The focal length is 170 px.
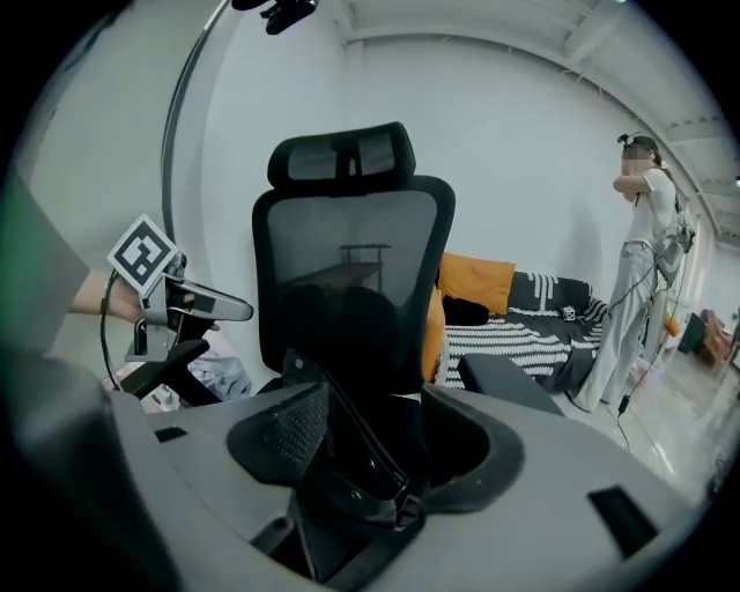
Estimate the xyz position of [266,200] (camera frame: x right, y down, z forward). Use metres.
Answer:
(-0.307, -0.277, 0.420)

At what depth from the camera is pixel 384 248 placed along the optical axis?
0.394 meters

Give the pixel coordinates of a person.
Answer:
(642, 278)

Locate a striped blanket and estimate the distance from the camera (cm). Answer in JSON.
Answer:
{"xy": [520, 335], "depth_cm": 80.7}

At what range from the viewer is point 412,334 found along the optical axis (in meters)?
0.400

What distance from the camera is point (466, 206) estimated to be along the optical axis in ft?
3.730

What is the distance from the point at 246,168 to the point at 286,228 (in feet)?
1.045

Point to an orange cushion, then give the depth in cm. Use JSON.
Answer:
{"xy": [476, 283], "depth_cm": 109.6}

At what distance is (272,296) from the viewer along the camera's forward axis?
0.445 metres

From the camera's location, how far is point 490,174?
39.83 inches

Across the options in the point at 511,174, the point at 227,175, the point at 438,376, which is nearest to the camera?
the point at 227,175

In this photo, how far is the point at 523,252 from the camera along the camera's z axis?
1.142 metres

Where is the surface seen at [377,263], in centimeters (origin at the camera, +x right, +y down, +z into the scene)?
(0.9, -7.8, 39.9)

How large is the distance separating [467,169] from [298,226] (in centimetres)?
133.4

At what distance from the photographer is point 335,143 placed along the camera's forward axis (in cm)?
35.9

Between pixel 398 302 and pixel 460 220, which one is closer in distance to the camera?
pixel 398 302

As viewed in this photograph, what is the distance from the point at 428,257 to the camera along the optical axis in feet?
1.235

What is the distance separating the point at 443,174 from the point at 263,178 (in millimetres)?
1198

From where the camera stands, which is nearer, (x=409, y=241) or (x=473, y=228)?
(x=409, y=241)

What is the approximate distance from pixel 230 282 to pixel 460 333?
105.5cm
